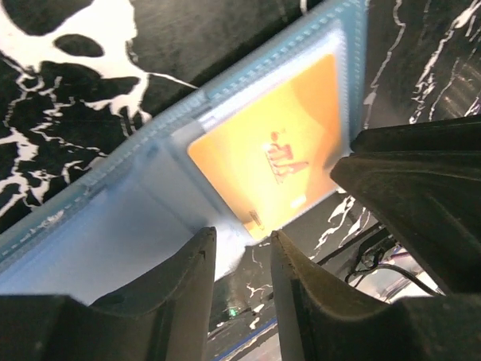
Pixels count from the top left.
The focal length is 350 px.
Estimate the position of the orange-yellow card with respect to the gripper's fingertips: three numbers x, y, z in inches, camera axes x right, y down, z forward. (0.4, -1.3, -0.8)
